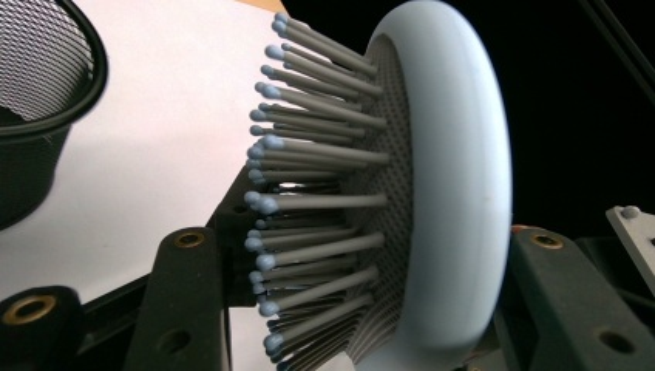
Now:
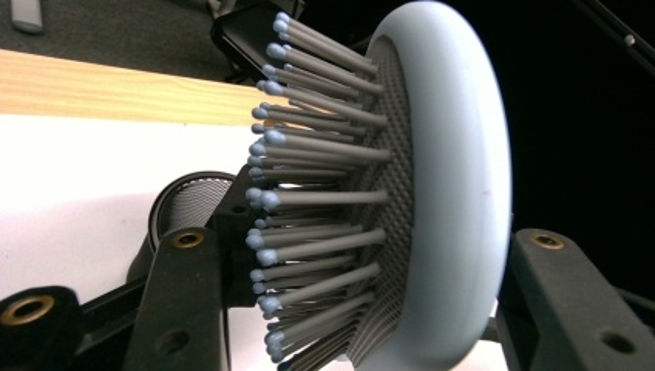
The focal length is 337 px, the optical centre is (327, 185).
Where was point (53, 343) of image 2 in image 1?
on the gripper
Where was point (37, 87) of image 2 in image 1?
out of view
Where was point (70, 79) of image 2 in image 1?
out of view
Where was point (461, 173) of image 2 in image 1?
moved
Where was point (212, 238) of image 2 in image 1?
on the gripper
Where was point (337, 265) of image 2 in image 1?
moved
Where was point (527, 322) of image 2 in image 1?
on the gripper
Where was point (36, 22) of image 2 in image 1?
out of view
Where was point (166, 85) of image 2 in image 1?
out of view
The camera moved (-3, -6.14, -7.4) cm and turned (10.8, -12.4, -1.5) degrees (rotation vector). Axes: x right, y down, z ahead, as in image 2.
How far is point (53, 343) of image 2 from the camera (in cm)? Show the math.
In image 1: it moves with the camera, so can't triangulate
Depth by eye ≈ 5.3 cm
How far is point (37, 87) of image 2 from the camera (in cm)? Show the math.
In image 1: out of view, so can't triangulate
Depth by eye ≈ 31.3 cm
